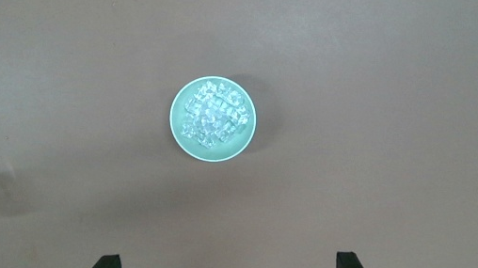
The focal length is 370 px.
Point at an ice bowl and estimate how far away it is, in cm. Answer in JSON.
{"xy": [214, 119], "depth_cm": 59.6}
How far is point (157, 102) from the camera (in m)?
0.62
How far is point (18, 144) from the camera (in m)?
0.63
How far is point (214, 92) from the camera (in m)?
0.59
